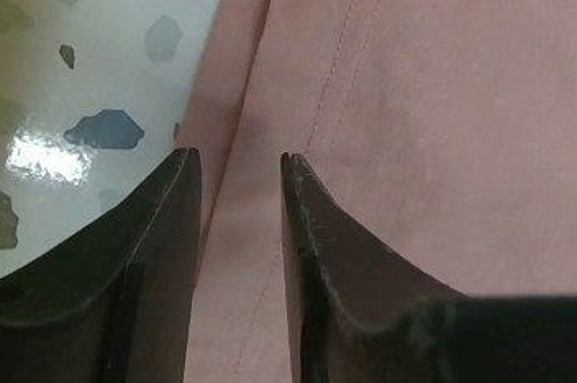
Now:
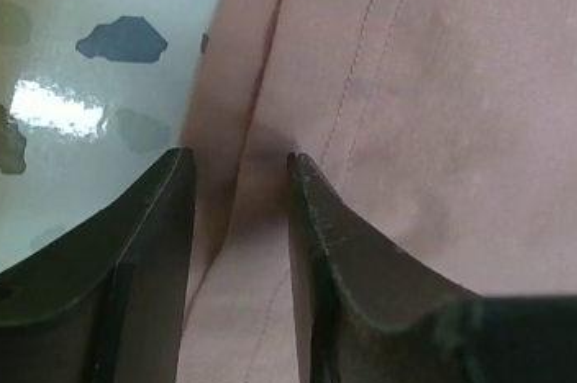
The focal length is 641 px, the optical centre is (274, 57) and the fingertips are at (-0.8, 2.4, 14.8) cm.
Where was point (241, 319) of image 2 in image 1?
[213, 372]
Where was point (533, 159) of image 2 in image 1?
[470, 223]
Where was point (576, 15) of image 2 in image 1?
[503, 96]
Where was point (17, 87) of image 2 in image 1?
[11, 171]
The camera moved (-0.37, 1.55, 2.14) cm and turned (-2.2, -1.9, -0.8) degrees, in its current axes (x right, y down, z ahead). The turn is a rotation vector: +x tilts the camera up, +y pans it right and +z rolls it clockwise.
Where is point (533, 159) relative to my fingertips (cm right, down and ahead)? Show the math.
Match in image 1: (470, 223)
Lens distortion: small
Without the rotation = (470, 223) rotated by (2.2, 1.9, 0.8) degrees = (489, 201)
Parallax in x = 489 − 533 = -44 px
Pixels from centre = 489 − 274 = 215 px
Depth = (focal length × move right − pixels from centre × move ahead) / parallax = (641 × (-0.37) − 215 × 2.14) / (-44) = (-237.17 − 460.1) / (-44) = -697.27 / (-44) = 15.8 cm
Right of the camera = (x − centre x) × depth / focal length = (533 − 274) × 15.8 / 641 = 6.4 cm
Down from the camera = (y − centre y) × depth / focal length = (159 − 57) × 15.8 / 641 = 2.5 cm
Offset = (right, down, depth) − fingertips = (6.4, 2.5, 15.8) − (-0.8, 2.4, 14.8) = (7.2, 0.1, 1.0) cm
Would the fingertips close on that exact spot? no
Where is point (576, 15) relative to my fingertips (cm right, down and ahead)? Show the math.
Match in image 1: (503, 96)
Lens distortion: small
Without the rotation = (503, 96) rotated by (2.2, 1.9, 0.8) degrees = (526, 75)
Parallax in y = 75 − 15 = 60 px
Pixels from centre = 75 − 57 = 18 px
Depth = (focal length × move down − pixels from centre × move ahead) / parallax = (641 × 1.55 − 18 × 2.14) / 60 = (993.55 − 38.52) / 60 = 955.03 / 60 = 15.9 cm
Right of the camera = (x − centre x) × depth / focal length = (576 − 274) × 15.9 / 641 = 7.5 cm
Down from the camera = (y − centre y) × depth / focal length = (15 − 57) × 15.9 / 641 = -1.0 cm
Offset = (right, down, depth) − fingertips = (7.5, -1.0, 15.9) − (-0.8, 2.4, 14.8) = (8.3, -3.4, 1.1) cm
Would the fingertips close on that exact spot? no
